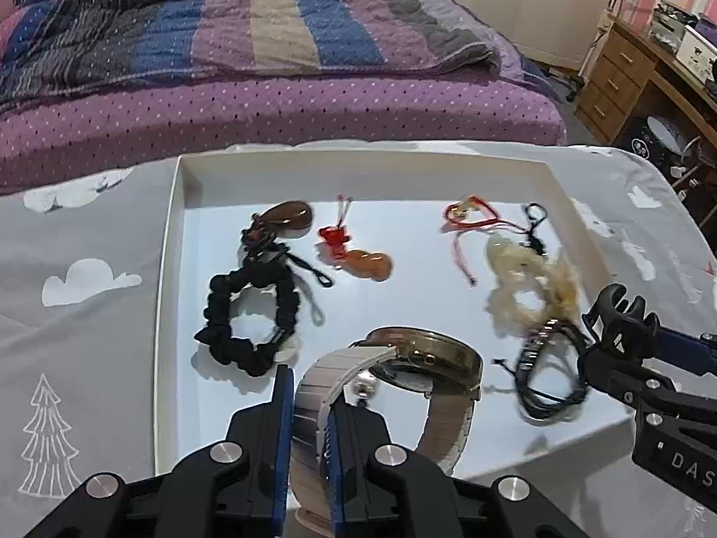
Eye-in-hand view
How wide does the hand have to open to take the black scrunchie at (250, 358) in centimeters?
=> Roughly 5 centimetres
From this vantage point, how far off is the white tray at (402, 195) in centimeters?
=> Roughly 31 centimetres
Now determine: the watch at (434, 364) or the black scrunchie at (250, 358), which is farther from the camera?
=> The black scrunchie
